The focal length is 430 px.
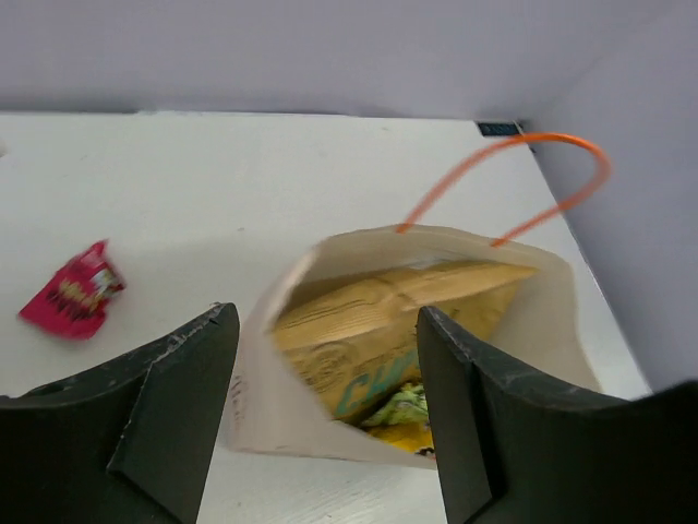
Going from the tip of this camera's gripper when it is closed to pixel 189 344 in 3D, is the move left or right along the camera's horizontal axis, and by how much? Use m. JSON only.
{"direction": "left", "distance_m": 0.032}

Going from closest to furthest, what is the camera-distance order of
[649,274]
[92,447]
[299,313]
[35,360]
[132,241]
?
[92,447]
[299,313]
[35,360]
[132,241]
[649,274]

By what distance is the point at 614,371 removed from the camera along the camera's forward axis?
2.228ft

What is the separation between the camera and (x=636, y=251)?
2.390 ft

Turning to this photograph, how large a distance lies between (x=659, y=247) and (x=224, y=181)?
693 mm

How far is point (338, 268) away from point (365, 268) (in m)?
0.021

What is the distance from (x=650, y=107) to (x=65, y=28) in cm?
80.8

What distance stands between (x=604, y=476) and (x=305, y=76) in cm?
58.8

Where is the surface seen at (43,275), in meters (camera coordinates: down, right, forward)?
(0.009, -0.291, 0.414)

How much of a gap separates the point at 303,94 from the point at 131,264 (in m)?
0.325

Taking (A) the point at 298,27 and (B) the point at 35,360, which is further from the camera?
(A) the point at 298,27

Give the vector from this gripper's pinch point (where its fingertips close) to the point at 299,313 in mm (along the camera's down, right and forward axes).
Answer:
(11, -18, 97)

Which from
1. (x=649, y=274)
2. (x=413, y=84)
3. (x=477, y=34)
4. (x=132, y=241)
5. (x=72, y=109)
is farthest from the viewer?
(x=649, y=274)

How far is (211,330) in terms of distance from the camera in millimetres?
122

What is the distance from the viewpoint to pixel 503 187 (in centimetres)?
74.1

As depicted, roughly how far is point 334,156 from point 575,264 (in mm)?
463

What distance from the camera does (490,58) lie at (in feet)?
2.084

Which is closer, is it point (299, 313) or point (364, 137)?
point (299, 313)

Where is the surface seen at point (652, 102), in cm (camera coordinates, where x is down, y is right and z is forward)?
(-26.1, 49.8, 67.5)

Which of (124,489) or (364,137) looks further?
(364,137)

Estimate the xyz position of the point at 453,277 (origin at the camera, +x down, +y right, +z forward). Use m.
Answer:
(0.008, 0.075, 0.286)

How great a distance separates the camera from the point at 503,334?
0.343m

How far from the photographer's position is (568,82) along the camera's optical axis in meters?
0.763

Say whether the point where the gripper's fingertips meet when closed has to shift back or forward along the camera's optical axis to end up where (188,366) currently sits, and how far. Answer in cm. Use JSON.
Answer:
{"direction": "back", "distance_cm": 4.5}

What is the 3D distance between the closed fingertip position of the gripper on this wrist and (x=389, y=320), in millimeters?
115

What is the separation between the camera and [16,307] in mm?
396

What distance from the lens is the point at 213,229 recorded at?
50.3 centimetres
